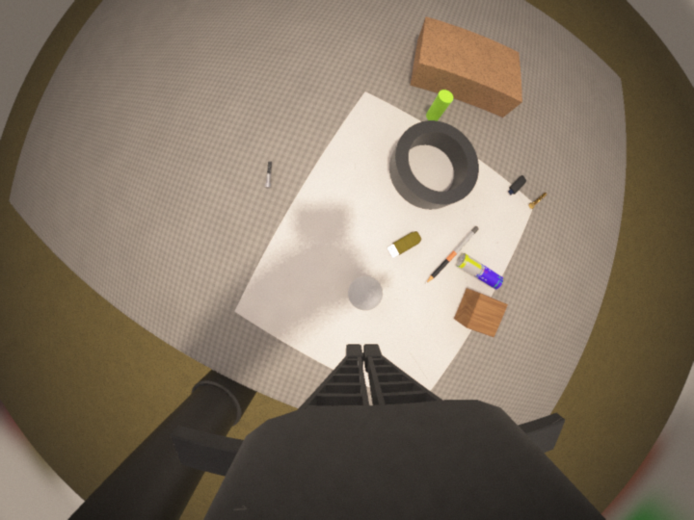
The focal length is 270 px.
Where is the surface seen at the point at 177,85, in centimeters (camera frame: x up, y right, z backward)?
(30.2, -29.2, -33.2)

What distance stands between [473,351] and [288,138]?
1.327 ft

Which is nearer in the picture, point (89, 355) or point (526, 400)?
point (526, 400)

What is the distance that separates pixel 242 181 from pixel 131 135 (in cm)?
26.7

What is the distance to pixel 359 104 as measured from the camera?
33.5 cm

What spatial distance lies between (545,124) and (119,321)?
1.786m

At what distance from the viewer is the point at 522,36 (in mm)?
322

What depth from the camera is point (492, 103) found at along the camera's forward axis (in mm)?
309

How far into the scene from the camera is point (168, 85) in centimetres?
33.2

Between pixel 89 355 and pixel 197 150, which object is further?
pixel 89 355

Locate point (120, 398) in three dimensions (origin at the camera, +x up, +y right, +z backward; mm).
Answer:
(-837, -1367, -1070)

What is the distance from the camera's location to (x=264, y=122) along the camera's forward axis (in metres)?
0.337

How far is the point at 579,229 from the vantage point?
13.52 inches

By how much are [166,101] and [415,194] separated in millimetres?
438

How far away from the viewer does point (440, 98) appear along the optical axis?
10.84 inches

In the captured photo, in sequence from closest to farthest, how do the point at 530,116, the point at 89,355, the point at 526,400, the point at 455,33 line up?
1. the point at 455,33
2. the point at 530,116
3. the point at 526,400
4. the point at 89,355

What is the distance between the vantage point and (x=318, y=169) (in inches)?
13.42

